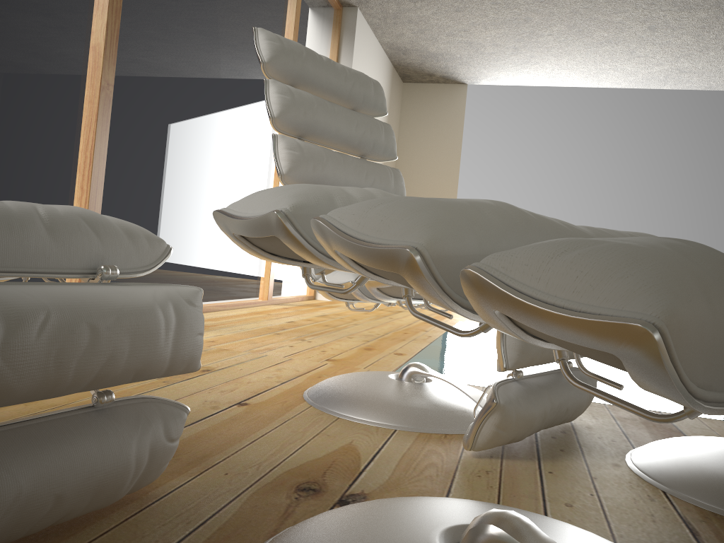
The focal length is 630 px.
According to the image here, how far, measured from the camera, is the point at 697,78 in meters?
6.15

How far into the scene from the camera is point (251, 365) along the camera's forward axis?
1.96 m

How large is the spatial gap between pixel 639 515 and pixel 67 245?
94cm

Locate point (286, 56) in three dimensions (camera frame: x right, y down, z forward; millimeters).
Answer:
(-206, -538, 1717)

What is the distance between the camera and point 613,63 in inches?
235

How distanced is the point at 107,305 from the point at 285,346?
68.3 inches

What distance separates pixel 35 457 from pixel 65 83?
1.92 m

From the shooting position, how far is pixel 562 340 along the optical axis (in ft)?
1.15

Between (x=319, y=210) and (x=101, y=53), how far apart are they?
7.26ft

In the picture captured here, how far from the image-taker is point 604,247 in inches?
13.6

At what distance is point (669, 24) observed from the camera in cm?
495

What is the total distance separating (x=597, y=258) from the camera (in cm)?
33

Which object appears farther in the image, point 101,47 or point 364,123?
point 101,47

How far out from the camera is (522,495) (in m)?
1.04

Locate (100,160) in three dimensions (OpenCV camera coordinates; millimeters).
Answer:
(-1020, -361, 2447)

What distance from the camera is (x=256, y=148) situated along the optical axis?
12.7 ft

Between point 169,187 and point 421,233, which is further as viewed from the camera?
point 169,187

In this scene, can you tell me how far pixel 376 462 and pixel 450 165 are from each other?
617cm

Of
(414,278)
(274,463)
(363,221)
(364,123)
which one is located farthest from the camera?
(364,123)

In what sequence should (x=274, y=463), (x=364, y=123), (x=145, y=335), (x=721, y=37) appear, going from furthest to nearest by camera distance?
(x=721, y=37) → (x=364, y=123) → (x=274, y=463) → (x=145, y=335)

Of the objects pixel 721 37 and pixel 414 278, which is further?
pixel 721 37

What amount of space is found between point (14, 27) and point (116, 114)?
57 cm

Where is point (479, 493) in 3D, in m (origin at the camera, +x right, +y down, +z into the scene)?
(0.19, 0.39, 1.03)
